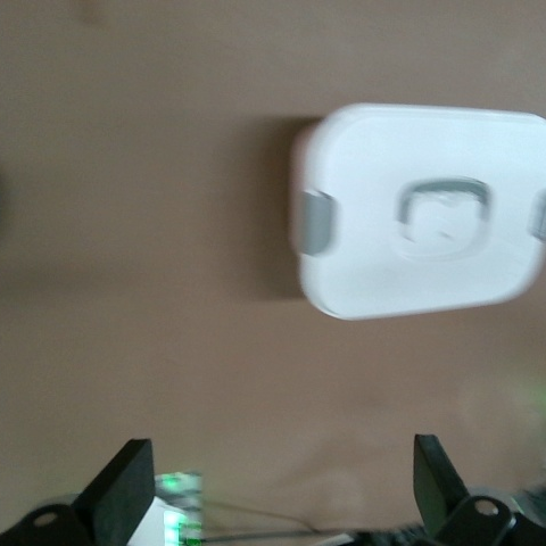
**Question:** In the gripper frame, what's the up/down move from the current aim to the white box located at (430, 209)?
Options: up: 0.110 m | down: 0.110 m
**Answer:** up: 0.110 m

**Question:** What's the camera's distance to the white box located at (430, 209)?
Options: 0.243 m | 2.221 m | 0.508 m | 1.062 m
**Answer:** 0.508 m

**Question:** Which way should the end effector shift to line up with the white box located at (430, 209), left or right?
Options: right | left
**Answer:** right

